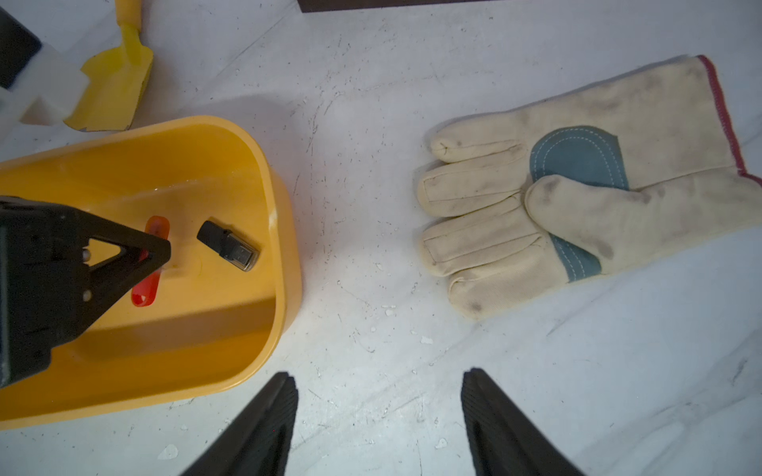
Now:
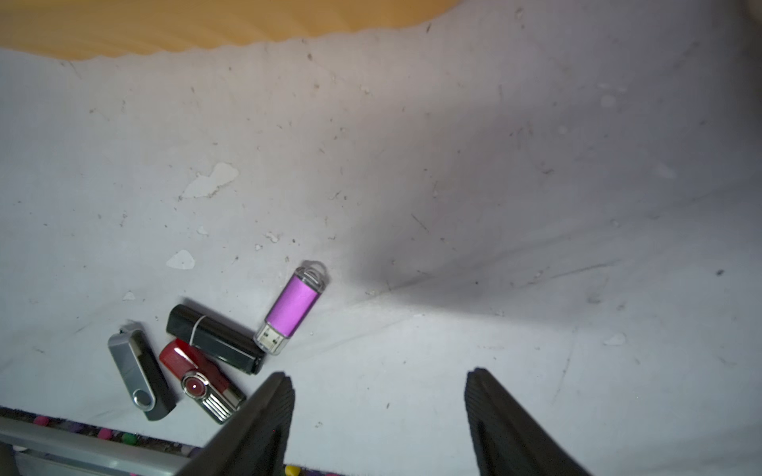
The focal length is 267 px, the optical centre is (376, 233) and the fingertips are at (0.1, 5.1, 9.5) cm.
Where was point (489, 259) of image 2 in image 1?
[357, 407]
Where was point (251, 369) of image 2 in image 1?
out of view
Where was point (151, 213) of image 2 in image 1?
[150, 422]
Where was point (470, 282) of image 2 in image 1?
[350, 425]
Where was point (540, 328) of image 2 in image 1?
[397, 446]
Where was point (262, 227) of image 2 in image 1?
[222, 416]
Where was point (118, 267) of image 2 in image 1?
[122, 469]
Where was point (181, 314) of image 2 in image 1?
out of view
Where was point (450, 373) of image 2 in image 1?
out of view
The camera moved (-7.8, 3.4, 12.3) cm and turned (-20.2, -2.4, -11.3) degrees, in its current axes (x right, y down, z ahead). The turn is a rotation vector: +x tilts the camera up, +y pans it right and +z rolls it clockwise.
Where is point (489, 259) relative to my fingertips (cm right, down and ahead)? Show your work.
In image 1: (357, 407)
Lens distortion: small
With the camera's turn undone = (357, 407) rotated by (20.2, 2.4, 11.3) degrees = (350, 289)
Disparity in x = 350 - 489 = -139 px
Pixels from centre = 350 - 376 = -26 px
Depth = (focal length × move right - pixels from centre × move ahead) / disparity = (267 × (-7.8) - (-26) × 12.3) / (-139) = (-2082.6 - (-319.8)) / (-139) = -1762.8 / (-139) = 12.7 cm
Right of the camera = (x - centre x) × depth / focal length = (489 - 376) × 12.7 / 267 = 5.4 cm
Down from the camera = (y - centre y) × depth / focal length = (259 - 233) × 12.7 / 267 = 1.2 cm
From the fingertips = (right, down, depth) - fingertips = (5.4, 1.2, 12.7) - (0.1, 5.1, 9.5) = (5.3, -3.9, 3.2) cm
If I closed now, would that point be between the fingertips? no
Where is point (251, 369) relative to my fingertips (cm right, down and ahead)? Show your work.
In image 1: out of view, so can't triangulate
Depth ≈ 15.3 cm
Right of the camera ≈ -7.2 cm
Down from the camera ≈ 7.3 cm
From the fingertips = (right, down, depth) - fingertips = (-7.2, 7.3, 15.3) - (0.1, 5.1, 9.5) = (-7.3, 2.2, 5.8) cm
If I closed now, would that point be between the fingertips? no
